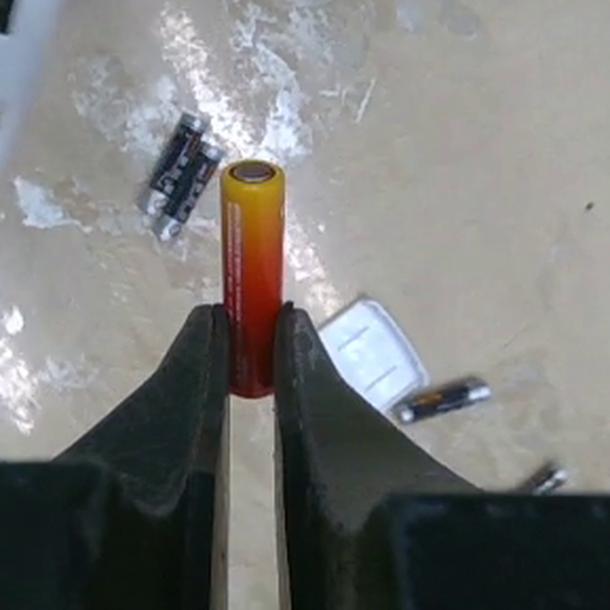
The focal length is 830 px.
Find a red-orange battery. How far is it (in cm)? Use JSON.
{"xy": [252, 241], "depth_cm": 13.2}
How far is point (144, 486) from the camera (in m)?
0.072
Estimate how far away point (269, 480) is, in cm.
36.6
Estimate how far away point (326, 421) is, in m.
0.091
